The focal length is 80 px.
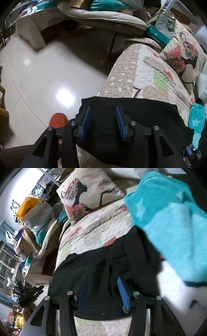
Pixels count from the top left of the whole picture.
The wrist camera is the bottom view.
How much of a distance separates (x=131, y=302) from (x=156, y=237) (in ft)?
0.357

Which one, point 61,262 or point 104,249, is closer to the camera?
point 104,249

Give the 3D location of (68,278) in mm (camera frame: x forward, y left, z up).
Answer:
(230, 107, -69)

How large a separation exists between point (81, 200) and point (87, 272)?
37.3 cm

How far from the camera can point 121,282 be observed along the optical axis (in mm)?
97

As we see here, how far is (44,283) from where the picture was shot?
1.224 metres

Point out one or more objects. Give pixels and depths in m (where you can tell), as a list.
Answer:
- pants (103, 266): 0.189 m
- turquoise fleece blanket (168, 210)

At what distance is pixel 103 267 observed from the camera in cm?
18.6

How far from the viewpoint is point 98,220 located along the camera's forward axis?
0.299 metres

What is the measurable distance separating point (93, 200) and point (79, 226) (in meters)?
0.167

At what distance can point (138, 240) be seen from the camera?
13.5 cm

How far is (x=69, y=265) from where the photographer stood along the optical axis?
0.266m

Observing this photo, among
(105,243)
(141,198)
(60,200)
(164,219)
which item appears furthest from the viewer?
(60,200)

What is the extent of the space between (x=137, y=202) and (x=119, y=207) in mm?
115

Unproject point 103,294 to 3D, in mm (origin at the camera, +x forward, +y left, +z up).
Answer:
(155, -3, -79)

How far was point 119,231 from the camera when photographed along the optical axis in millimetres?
240

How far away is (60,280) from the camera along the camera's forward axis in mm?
244

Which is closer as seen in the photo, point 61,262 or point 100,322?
point 100,322
